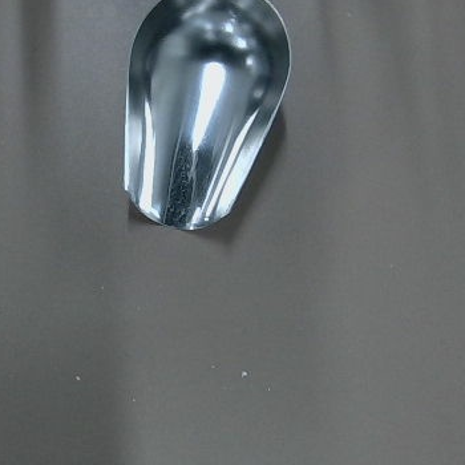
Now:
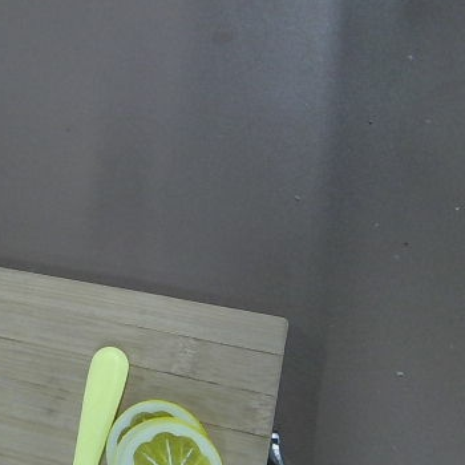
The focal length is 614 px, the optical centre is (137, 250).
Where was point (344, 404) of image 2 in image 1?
out of view
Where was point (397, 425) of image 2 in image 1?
out of view
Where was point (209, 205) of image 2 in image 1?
out of view
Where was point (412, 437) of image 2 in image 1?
out of view
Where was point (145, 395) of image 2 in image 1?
out of view
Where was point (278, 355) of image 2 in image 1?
out of view
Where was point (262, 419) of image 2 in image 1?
out of view
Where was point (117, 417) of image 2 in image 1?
out of view
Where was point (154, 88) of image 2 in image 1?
out of view
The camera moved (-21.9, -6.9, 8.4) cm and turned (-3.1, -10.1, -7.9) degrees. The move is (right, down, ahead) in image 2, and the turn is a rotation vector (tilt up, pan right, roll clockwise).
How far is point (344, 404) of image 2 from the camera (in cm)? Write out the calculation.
In image 1: out of view, so can't triangulate
Depth ≈ 34.0 cm
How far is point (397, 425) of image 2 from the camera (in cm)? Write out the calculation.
In image 1: out of view, so can't triangulate
Depth ≈ 33.3 cm
